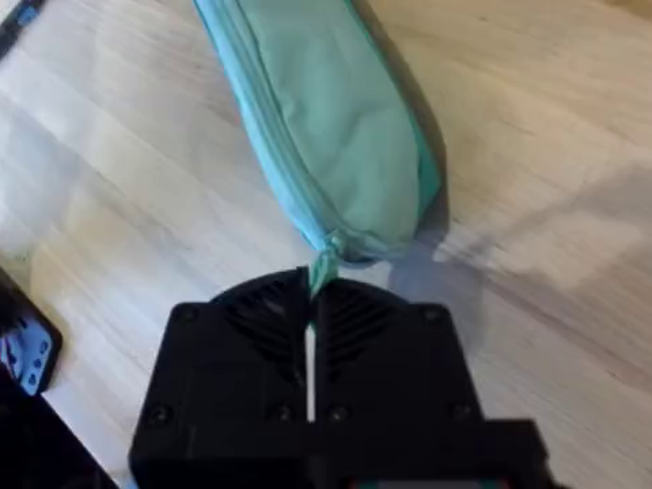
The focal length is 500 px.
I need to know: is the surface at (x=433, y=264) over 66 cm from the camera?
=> No.
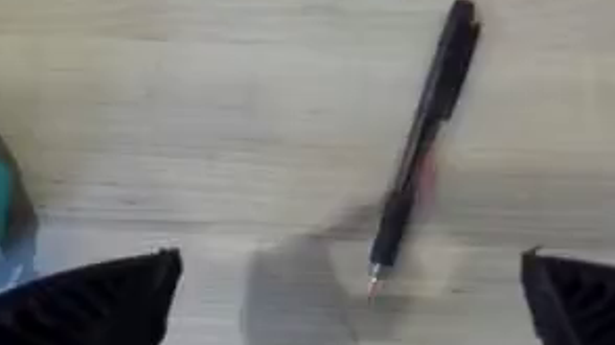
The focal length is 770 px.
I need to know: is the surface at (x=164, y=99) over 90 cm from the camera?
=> No.
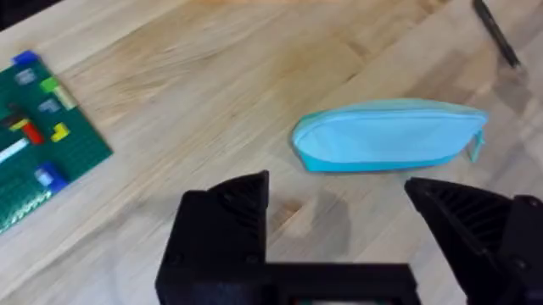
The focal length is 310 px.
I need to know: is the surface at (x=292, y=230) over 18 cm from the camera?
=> Yes.
